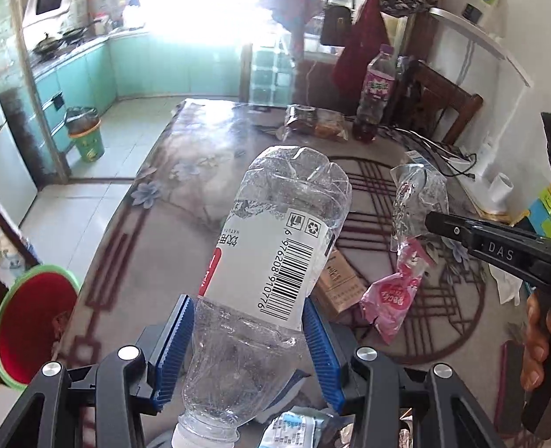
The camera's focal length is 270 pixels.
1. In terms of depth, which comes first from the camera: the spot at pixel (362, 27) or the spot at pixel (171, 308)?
the spot at pixel (171, 308)
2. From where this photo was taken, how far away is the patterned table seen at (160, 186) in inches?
about 17.0 inches
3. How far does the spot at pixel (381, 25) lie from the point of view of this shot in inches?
about 30.4 inches
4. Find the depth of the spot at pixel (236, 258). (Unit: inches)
about 4.6 inches
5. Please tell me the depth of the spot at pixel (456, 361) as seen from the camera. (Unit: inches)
about 11.2 inches
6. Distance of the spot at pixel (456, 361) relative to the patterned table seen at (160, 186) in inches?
about 21.6 inches
